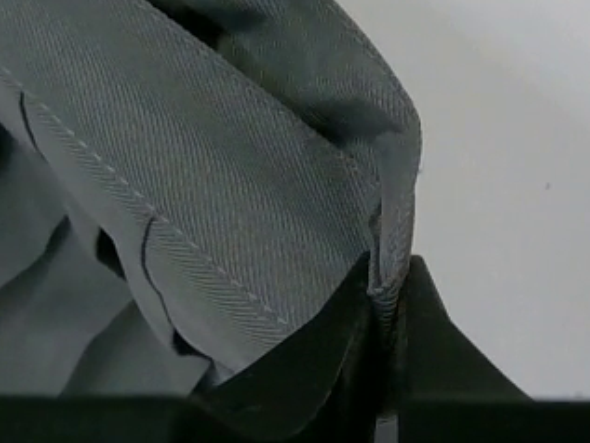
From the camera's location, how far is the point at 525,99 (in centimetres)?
51.1

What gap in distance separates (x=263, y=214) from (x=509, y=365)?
0.354 metres

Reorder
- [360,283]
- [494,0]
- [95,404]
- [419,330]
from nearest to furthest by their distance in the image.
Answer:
[95,404], [419,330], [360,283], [494,0]

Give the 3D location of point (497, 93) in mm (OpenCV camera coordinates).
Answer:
(147, -92, 511)

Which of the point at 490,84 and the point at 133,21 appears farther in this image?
the point at 490,84

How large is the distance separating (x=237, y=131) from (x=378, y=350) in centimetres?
8.0

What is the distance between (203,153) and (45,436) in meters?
0.134

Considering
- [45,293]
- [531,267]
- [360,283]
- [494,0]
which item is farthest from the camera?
[494,0]

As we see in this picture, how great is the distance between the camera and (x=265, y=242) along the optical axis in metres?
0.159

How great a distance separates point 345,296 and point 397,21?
0.439 meters

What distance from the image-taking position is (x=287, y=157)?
0.157 meters

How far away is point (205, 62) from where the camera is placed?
6.57 inches

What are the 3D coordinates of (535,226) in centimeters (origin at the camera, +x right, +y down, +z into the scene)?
(16.6, 0.4, 48.9)

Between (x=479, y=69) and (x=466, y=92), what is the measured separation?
0.021 meters

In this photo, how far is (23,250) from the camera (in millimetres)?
438

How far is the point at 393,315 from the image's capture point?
11.0 centimetres

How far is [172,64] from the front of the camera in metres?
0.171

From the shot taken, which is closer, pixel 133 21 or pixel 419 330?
pixel 419 330

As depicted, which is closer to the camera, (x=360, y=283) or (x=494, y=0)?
(x=360, y=283)

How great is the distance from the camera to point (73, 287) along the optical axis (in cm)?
42.3

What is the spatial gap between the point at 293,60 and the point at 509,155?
14.42 inches

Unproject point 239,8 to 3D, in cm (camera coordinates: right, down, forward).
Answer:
(-1.3, -5.1, 17.6)

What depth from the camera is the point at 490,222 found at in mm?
489
